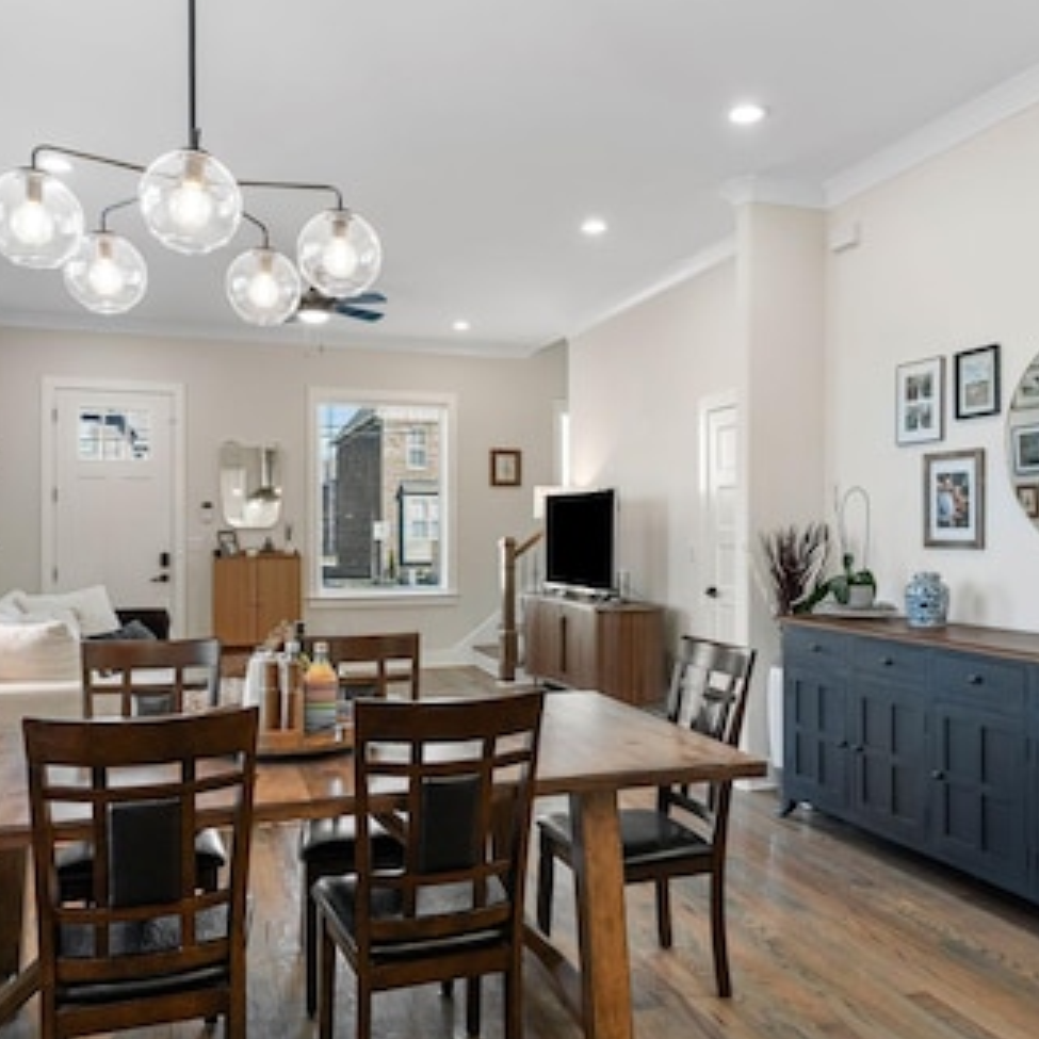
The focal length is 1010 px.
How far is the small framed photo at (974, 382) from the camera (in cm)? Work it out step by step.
Edges: (976, 346), (977, 419)
Real span ≈ 29.5 cm
Apparent span = √((977 − 976)² + (419 − 346)²) = 73 px
Depth = focal length × real span ÷ apparent span = 1010 × 29.5 ÷ 73 = 408.2 cm
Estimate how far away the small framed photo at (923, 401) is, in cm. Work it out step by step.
Edges: (920, 359), (920, 444)
Real span ≈ 37.2 cm
Apparent span = 444 − 359 = 85 px
Depth = focal length × real span ÷ apparent span = 1010 × 37.2 ÷ 85 = 442.0 cm
